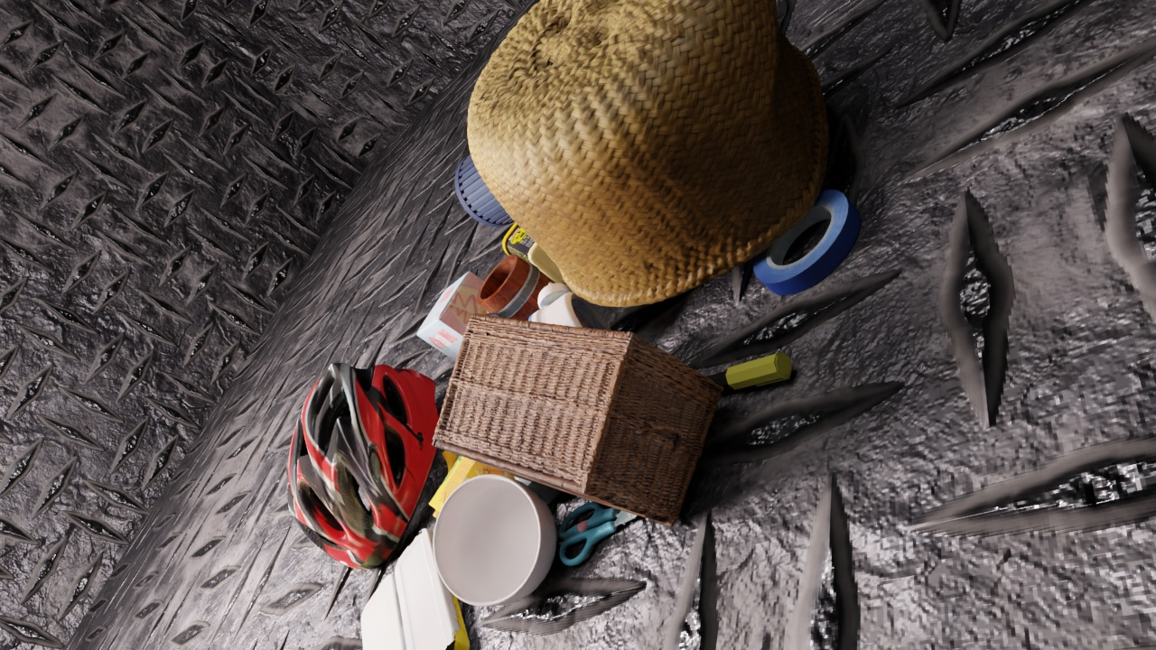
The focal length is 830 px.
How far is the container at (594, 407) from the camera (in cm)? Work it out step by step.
Edges: (453, 367), (702, 449)
Real span ≈ 20.2 cm
Apparent span = √((702 − 453)² + (449 − 367)²) = 262 px
Distance from the camera = focal length × real span ÷ apparent span = 830 × 20.2 ÷ 262 = 64.0 cm
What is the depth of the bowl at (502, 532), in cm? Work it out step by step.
Edges: (491, 474), (491, 606)
Real span ≈ 11.1 cm
Apparent span = 606 − 474 = 132 px
Distance from the camera = focal length × real span ÷ apparent span = 830 × 11.1 ÷ 132 = 69.8 cm
